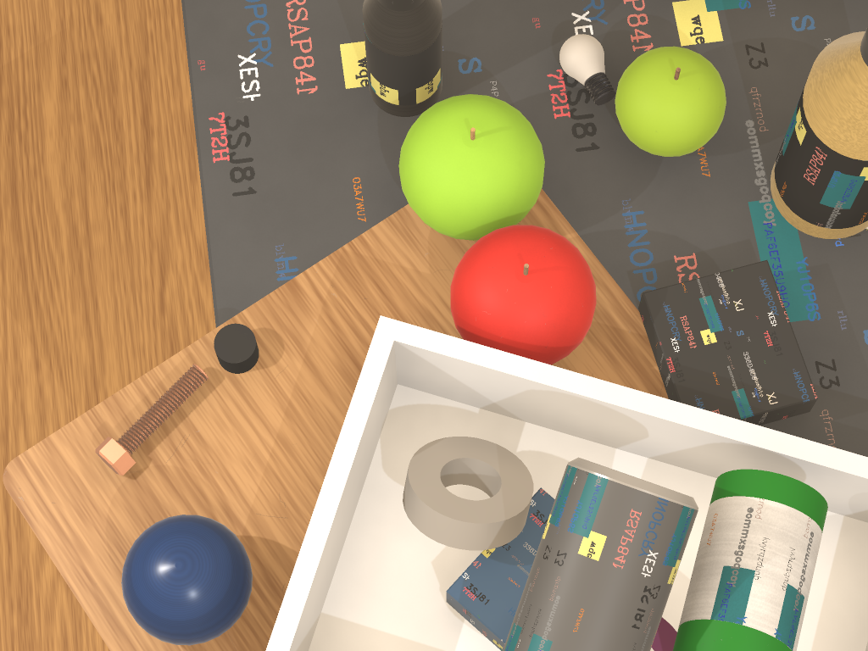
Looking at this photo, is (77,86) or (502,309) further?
(77,86)

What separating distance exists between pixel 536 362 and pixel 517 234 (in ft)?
0.248

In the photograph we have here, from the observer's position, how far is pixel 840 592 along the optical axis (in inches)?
38.99

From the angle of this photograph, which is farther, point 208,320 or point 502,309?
point 208,320

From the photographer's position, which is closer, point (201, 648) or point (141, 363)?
point (201, 648)

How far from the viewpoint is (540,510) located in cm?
97.8

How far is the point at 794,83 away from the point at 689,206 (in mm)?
102

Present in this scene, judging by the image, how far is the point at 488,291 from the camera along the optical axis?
980 mm

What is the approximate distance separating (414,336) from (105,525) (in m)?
0.200

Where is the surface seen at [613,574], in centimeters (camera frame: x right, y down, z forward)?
(8.3, 11.5, 86.4)

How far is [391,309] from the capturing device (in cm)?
104.9

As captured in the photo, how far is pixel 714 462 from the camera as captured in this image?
0.988 metres

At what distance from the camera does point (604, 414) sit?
971 millimetres

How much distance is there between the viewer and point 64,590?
1.614m

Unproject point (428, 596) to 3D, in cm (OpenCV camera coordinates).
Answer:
(-0.3, 14.3, 99.1)

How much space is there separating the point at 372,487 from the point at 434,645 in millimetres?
92

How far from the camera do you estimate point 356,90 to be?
3.598 feet
